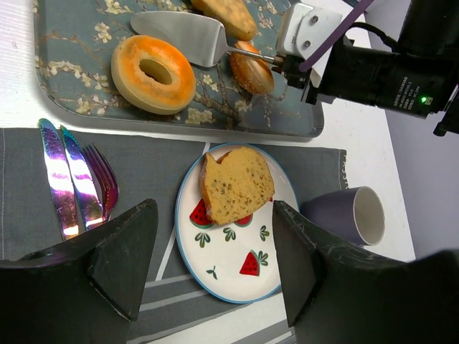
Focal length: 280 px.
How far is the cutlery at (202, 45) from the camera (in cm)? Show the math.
Actual size ≈ 5.9 cm
Edges: (193, 63), (217, 20)
Size in pixels = √((217 - 193)² + (63 - 20)²) = 49 px
Depth = focal length · actual size / size in pixels = 280 · 5.9 / 49 = 33.7 cm
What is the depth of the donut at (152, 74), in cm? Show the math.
Actual size ≈ 9.6 cm
Edges: (112, 55), (194, 95)
Size in pixels = √((194 - 112)² + (95 - 55)²) = 91 px
Depth = focal length · actual size / size in pixels = 280 · 9.6 / 91 = 29.5 cm
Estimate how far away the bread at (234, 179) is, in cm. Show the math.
Actual size ≈ 8.2 cm
Edges: (228, 152), (244, 216)
Size in pixels = √((244 - 228)² + (216 - 152)²) = 66 px
Depth = focal length · actual size / size in pixels = 280 · 8.2 / 66 = 34.8 cm
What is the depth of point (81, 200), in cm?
27.1
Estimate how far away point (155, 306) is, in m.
0.296
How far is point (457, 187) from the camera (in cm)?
65.4
